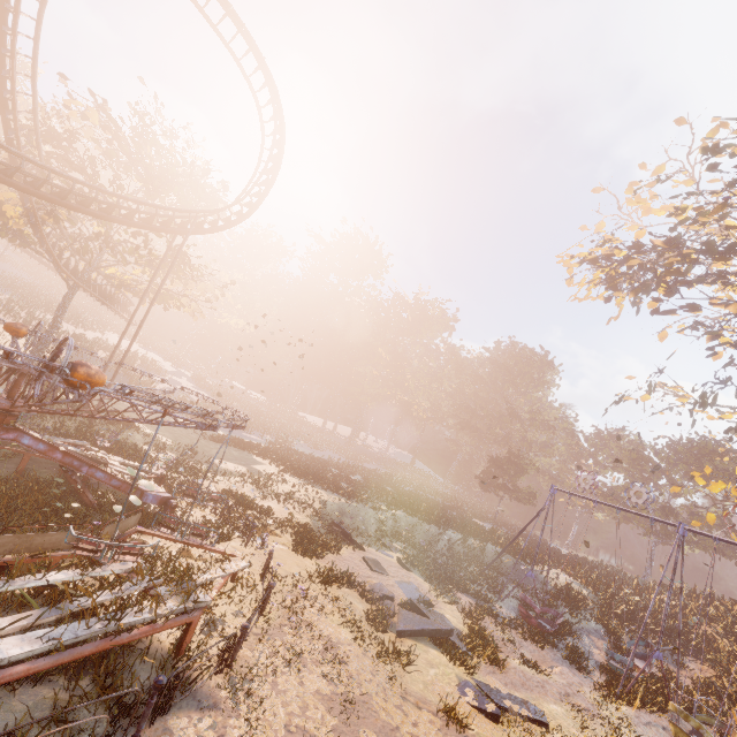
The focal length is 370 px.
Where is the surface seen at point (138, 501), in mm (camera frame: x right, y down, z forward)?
(-5626, 3257, 9023)

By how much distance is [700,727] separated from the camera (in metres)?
10.3

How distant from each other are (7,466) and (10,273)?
5199 cm

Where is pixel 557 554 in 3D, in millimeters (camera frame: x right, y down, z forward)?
(18105, 17774, 35219)

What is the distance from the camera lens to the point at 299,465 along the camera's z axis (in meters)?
28.8

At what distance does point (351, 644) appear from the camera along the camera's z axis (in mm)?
8805

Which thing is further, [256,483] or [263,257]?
[263,257]

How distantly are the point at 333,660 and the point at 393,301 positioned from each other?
6628 cm

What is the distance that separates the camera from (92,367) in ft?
19.5

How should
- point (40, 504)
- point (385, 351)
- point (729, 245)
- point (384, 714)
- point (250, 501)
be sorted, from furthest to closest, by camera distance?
point (385, 351), point (729, 245), point (250, 501), point (40, 504), point (384, 714)

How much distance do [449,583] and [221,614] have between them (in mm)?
12025

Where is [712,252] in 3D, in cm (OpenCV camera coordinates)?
(1726, -581, 1850)

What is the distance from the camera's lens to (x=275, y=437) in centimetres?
4594

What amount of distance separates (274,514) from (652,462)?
48235 mm

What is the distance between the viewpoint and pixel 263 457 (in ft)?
88.0

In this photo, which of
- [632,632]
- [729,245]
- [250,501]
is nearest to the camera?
[250,501]

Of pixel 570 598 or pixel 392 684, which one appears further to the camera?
pixel 570 598

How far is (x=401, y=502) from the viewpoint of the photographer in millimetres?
28766

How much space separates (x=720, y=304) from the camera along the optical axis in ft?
69.4

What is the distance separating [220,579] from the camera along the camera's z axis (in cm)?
801

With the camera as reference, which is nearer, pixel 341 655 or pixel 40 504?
pixel 341 655

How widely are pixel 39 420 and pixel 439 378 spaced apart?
61.8 m

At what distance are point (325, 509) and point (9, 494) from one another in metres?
13.4
